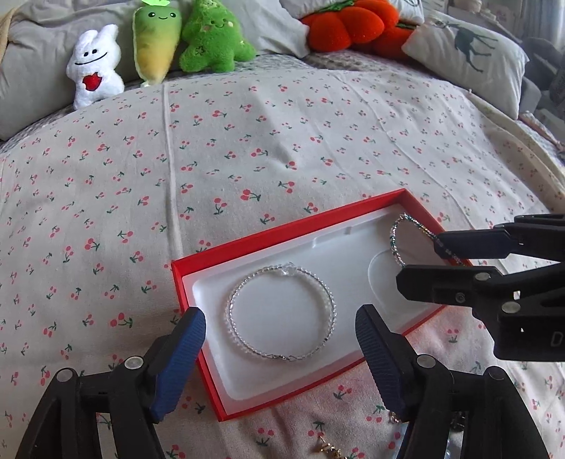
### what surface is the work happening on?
a bed with a cherry-print cover

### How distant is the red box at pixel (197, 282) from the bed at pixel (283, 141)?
20.7 cm.

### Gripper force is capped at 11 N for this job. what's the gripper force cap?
11 N

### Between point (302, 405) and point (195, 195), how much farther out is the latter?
9.5 cm.

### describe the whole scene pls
A red-edged box with a white interior sits on a pale bedspread printed with small red cherries, with a clear beaded bracelet lying inside it. One black gripper holds a darker beaded loop over the right end of the box, and another gripper's fingers show at the bottom of the frame. Plush toys and pillows are lined up at the back.

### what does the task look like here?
Beaded bracelets seem to be getting placed into or taken out of a shallow tray.

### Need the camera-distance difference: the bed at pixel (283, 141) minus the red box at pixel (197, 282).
14.1 cm.

